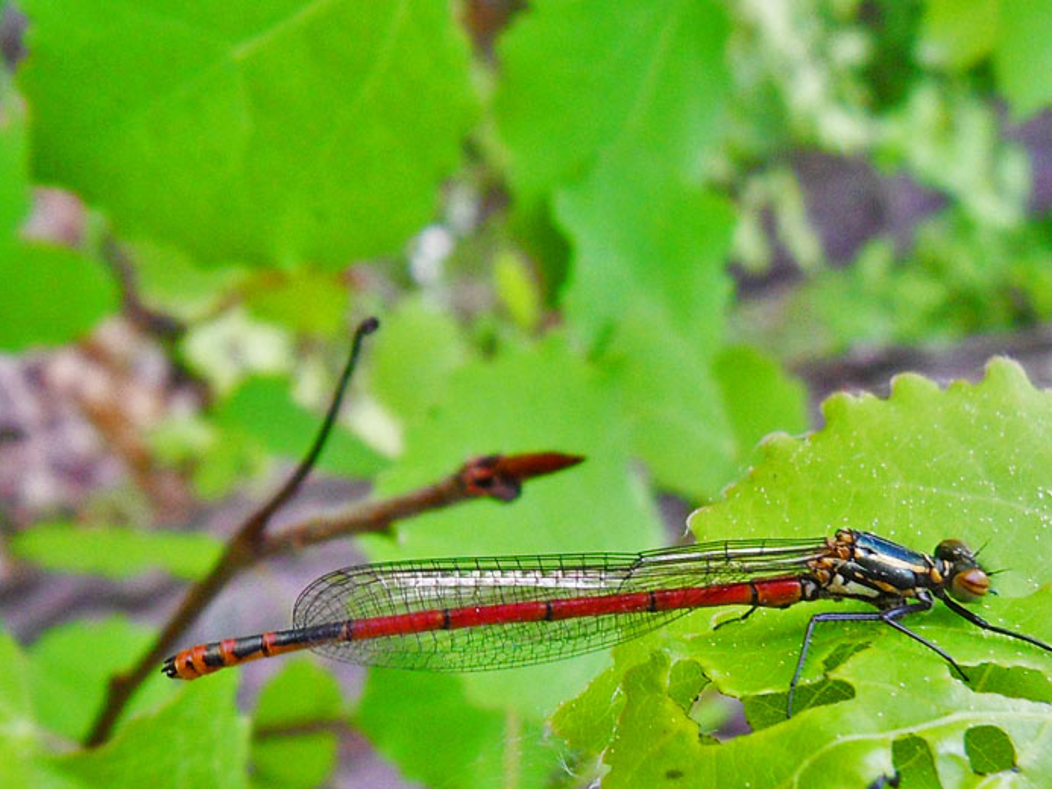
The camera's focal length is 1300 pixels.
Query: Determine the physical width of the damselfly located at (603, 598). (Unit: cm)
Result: 0.4 centimeters.
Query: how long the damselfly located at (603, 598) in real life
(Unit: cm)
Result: 3.8 centimeters.
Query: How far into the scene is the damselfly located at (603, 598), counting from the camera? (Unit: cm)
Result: 5.9 centimeters.
